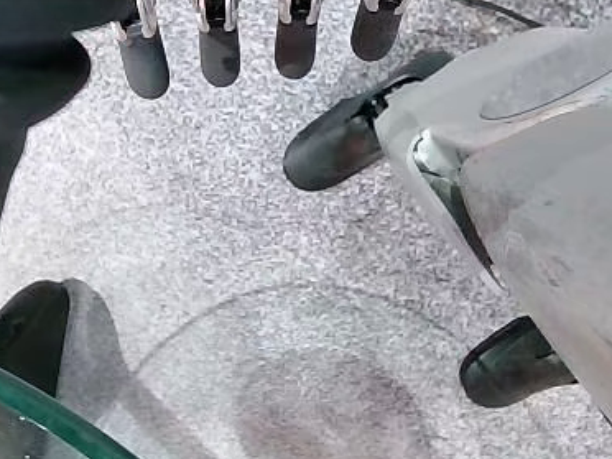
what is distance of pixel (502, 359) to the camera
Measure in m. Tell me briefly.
0.586 m, roughly.
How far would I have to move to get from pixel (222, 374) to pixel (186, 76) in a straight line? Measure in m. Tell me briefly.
About 0.355 m, straight-line.
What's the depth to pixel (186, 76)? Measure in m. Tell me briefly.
About 0.539 m.
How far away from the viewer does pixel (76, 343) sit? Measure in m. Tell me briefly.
Depth: 0.642 m.
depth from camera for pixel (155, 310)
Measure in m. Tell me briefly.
Somewhere near 0.619 m.
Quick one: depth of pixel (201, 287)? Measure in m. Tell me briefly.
Roughly 0.607 m.
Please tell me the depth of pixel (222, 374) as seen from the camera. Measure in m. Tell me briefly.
That's 0.639 m.
